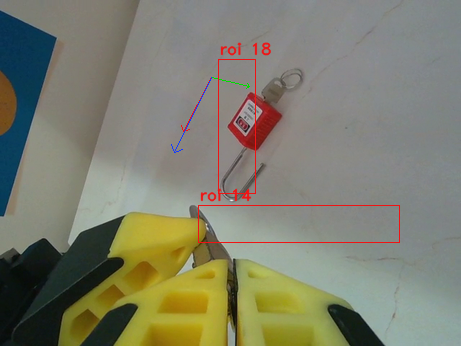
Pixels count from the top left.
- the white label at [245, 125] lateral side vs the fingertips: Right
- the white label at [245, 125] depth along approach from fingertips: 206 mm
